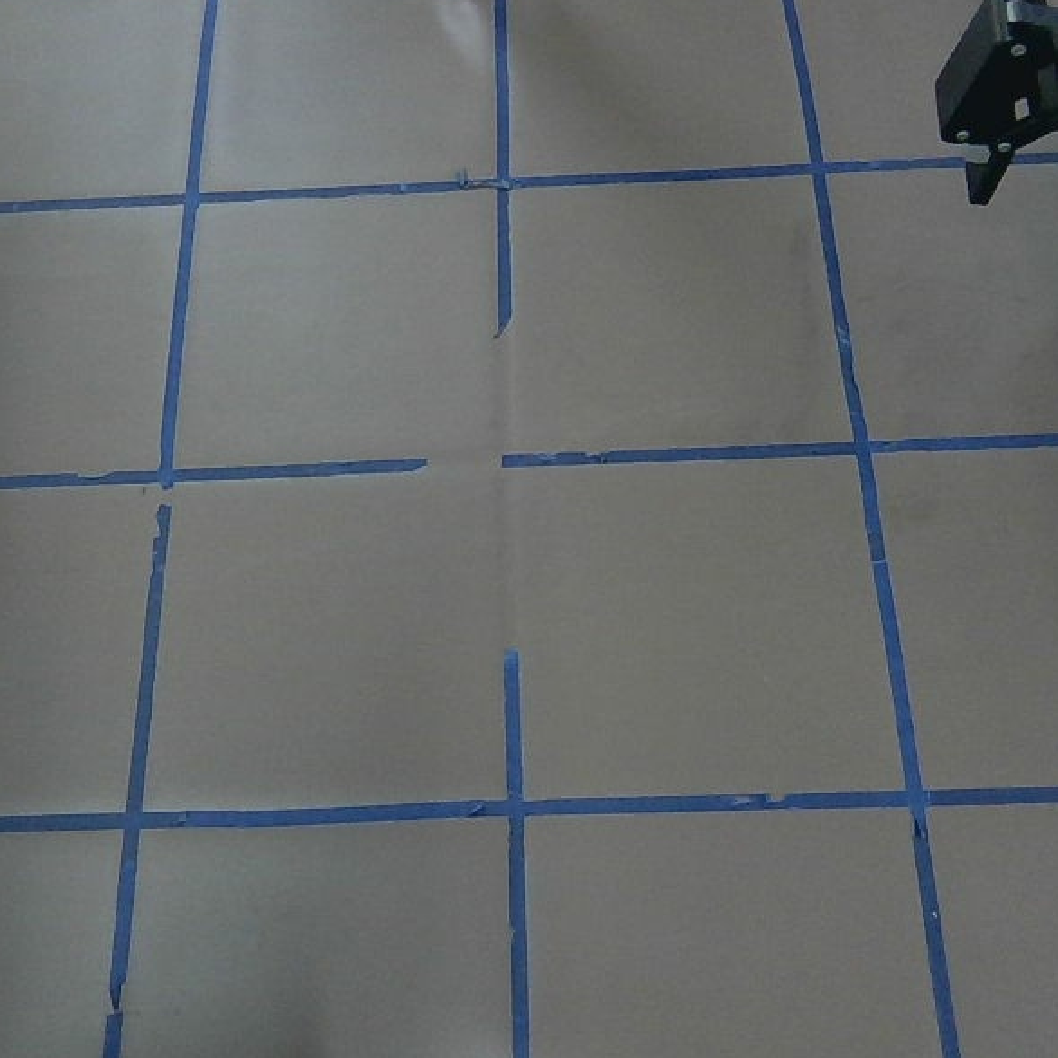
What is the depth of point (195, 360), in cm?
93.5
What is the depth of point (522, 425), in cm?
89.6
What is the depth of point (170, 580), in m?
0.863
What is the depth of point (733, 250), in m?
0.947
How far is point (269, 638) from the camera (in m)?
0.839
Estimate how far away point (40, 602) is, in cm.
86.2
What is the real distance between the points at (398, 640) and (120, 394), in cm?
28.3
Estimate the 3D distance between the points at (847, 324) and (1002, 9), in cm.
47.2
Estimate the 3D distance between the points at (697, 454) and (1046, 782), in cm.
30.0
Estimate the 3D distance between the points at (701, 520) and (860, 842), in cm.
22.8
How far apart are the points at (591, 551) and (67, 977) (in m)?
0.419
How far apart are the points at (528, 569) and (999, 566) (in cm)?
31.0
